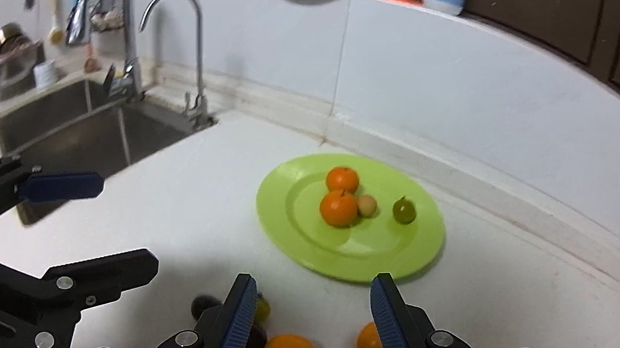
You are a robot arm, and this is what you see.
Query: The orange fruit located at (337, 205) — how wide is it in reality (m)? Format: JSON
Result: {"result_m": 0.041}
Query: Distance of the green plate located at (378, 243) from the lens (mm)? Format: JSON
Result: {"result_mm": 321}
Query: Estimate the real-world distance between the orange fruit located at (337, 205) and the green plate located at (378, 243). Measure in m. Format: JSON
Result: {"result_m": 0.061}
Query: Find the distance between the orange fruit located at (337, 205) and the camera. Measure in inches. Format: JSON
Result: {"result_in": 12.6}
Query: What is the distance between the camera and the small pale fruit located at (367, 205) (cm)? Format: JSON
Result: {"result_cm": 34.3}
